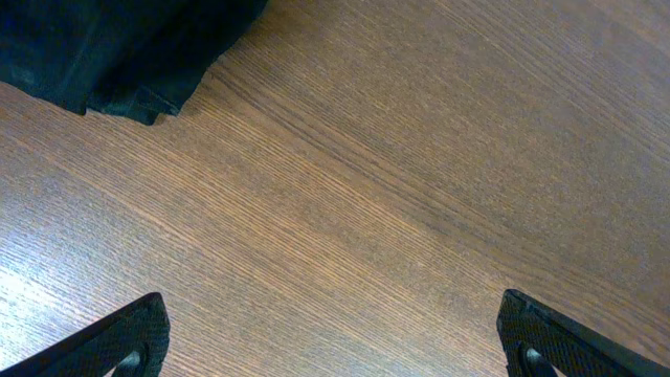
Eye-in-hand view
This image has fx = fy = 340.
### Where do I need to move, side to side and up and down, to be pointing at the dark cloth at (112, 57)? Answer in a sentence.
That's 5 inches to the left and 2 inches up.

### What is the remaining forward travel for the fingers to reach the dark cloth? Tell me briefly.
5 inches more.

